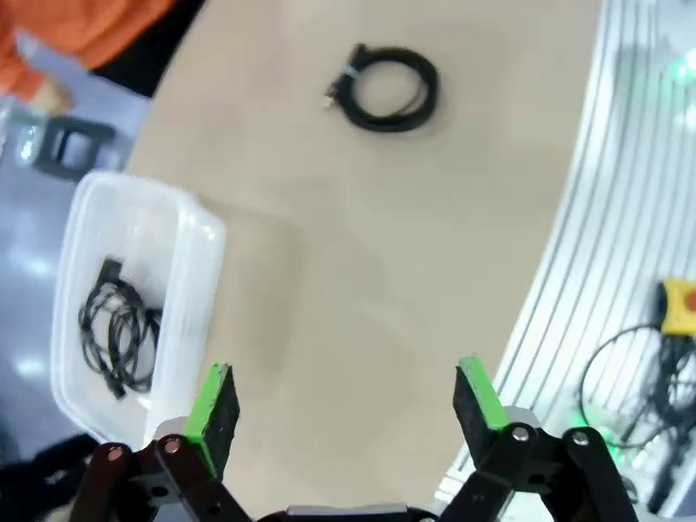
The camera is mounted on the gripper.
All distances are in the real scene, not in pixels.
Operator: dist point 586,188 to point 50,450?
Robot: 1934 mm.
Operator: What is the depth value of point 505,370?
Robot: 540 mm.
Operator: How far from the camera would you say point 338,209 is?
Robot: 457 mm.
